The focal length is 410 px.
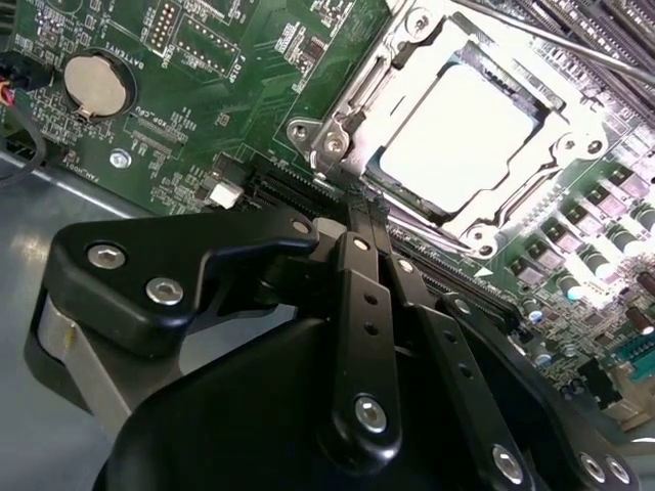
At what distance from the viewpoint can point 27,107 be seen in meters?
0.144

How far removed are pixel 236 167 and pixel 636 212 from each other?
15.9 centimetres

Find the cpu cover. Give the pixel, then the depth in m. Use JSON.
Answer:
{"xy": [344, 123], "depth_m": 0.141}

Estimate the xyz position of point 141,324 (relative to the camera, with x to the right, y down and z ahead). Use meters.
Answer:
(-0.030, 0.013, 0.066)

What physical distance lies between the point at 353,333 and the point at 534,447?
0.047 metres

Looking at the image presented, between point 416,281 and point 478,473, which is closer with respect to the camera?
point 478,473

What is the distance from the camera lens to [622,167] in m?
0.153

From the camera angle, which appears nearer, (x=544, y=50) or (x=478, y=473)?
(x=478, y=473)

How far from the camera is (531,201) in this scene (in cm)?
15.7

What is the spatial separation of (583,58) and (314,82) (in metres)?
0.089

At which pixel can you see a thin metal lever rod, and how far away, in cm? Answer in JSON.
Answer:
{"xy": [587, 51], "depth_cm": 12.9}

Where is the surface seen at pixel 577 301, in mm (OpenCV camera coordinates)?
(120, 27, 191)

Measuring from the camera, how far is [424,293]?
0.114 m

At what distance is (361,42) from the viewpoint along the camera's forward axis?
0.431ft

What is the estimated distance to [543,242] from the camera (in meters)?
0.172

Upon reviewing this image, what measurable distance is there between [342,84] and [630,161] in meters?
0.113

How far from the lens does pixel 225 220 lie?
10.0 centimetres

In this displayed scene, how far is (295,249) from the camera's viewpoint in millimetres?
107

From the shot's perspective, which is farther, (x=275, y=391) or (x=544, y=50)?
(x=544, y=50)
